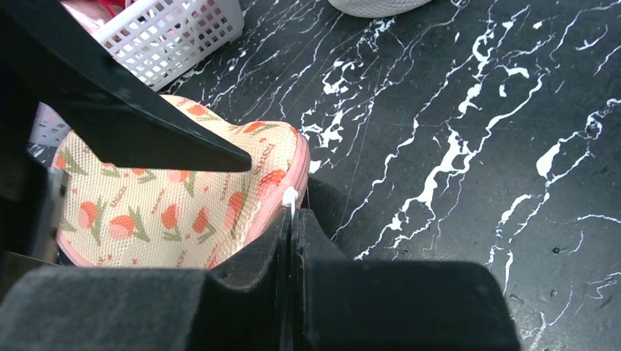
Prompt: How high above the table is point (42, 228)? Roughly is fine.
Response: 6 inches

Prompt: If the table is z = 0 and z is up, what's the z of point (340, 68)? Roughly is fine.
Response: 0 inches

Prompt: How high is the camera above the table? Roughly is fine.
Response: 9 inches

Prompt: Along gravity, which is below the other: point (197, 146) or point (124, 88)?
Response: Point (197, 146)

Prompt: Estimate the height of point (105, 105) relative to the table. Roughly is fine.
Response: 6 inches

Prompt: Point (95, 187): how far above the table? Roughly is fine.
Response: 3 inches

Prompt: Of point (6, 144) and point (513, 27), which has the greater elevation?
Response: Point (6, 144)

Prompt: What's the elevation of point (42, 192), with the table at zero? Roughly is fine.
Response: 6 inches

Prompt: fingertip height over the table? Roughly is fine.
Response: 4 inches

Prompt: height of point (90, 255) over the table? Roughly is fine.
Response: 3 inches

